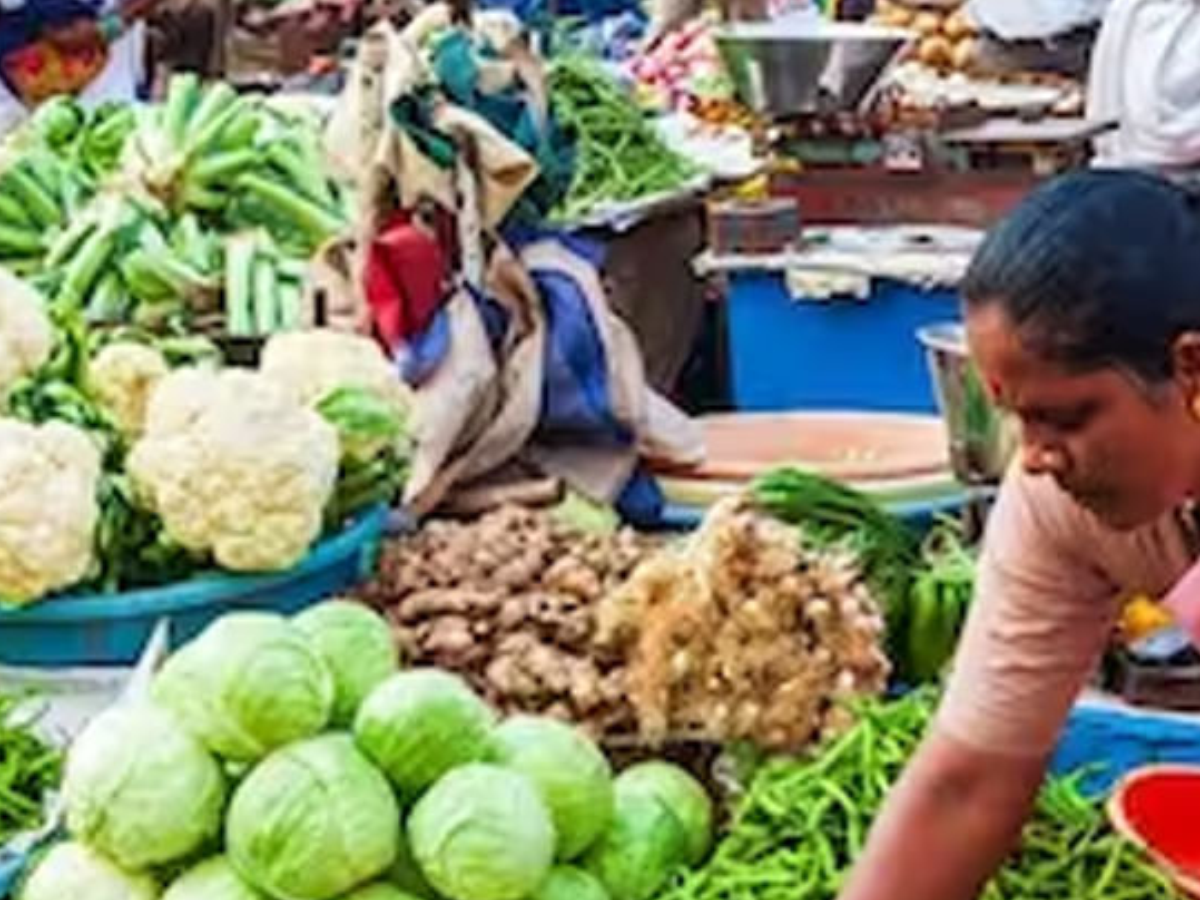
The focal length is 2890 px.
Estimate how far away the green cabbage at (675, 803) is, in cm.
349.4
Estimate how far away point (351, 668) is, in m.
3.348
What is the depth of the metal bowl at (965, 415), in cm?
432.0
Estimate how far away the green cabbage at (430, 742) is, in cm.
318.4
